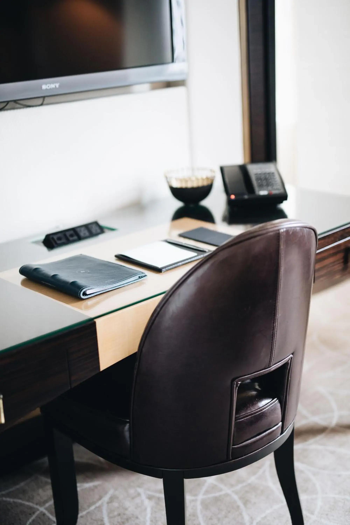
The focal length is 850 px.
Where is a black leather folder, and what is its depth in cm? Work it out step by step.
Position in the image: (82, 275)
Edge pixels: (19, 272), (146, 276)
Size in the image = √((146 − 19)² + (276 − 272)²) = 127 px
Real size ≈ 30.3 cm
Distance from the camera = focal length × real size ÷ size in the image = 850 × 30.3 ÷ 127 = 202.8 cm
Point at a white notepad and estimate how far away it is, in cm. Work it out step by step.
Position in the image: (158, 254)
Edge pixels: (121, 253), (194, 254)
Size in the image = √((194 − 121)² + (254 − 253)²) = 73 px
Real size ≈ 19.1 cm
Distance from the camera = focal length × real size ÷ size in the image = 850 × 19.1 ÷ 73 = 222.4 cm
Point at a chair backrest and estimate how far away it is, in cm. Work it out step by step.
Position in the image: (220, 343)
Edge pixels: (143, 463), (298, 221)
Size in the image = √((298 − 143)² + (463 − 221)²) = 287 px
Real size ≈ 60.0 cm
Distance from the camera = focal length × real size ÷ size in the image = 850 × 60.0 ÷ 287 = 177.7 cm
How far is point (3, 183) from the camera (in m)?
2.452
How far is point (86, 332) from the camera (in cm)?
183.6
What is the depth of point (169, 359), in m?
1.772
